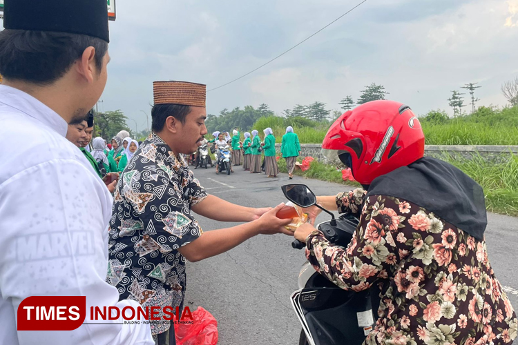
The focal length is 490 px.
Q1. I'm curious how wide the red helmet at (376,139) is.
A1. 0.26 metres.

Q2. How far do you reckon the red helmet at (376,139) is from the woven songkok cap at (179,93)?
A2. 0.89 metres.

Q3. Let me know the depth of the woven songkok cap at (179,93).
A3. 2.12 metres.

